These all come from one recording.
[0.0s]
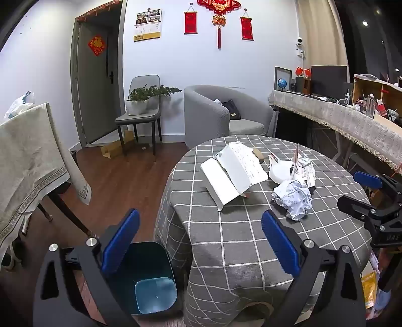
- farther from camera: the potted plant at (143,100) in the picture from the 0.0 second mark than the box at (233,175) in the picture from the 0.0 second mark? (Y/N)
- Y
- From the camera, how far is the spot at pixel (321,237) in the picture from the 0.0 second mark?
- Around 0.15 meters
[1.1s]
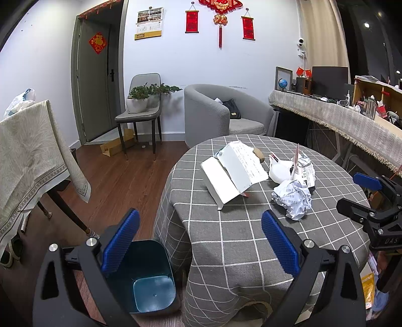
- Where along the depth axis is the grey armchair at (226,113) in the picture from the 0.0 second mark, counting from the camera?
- Around 0.92 meters
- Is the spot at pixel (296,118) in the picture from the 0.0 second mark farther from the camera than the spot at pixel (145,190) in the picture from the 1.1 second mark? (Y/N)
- Y
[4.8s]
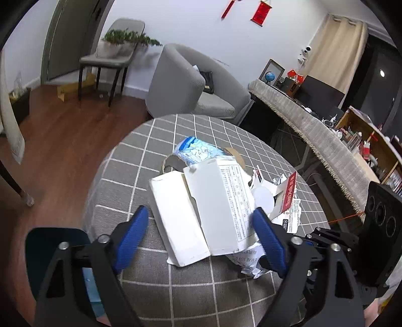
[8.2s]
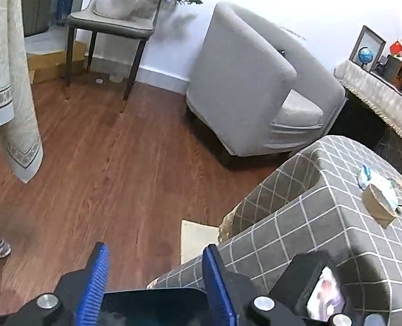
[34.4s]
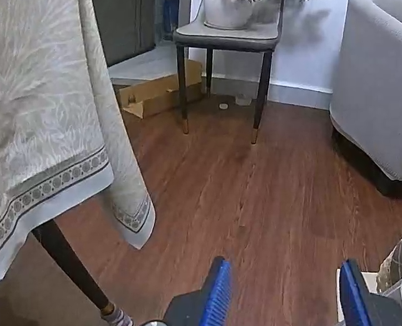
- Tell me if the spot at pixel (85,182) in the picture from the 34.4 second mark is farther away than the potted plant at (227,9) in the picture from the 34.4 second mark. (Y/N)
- N
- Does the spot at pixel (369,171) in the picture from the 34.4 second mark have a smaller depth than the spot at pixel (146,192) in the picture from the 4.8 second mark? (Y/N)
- N
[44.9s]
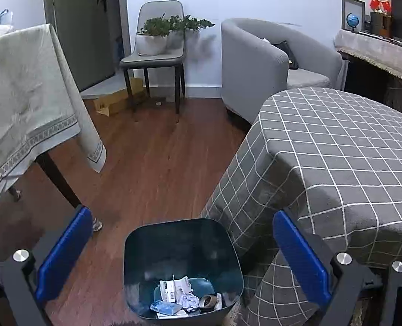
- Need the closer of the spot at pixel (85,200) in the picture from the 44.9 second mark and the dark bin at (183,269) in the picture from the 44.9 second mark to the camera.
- The dark bin at (183,269) in the picture from the 44.9 second mark
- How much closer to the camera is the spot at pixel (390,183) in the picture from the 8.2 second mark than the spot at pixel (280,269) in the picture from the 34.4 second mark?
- 0.48 meters
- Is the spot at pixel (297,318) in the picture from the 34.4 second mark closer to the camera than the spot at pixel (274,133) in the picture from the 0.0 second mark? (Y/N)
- Y
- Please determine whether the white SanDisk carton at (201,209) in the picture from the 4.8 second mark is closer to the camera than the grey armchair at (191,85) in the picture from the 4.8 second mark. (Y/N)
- Y
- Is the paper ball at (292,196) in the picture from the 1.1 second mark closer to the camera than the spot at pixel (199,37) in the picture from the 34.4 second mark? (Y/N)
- Y
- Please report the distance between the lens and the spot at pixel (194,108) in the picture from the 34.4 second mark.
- Around 1.68 meters
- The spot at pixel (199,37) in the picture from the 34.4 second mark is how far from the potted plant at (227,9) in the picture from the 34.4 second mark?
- Around 0.17 meters
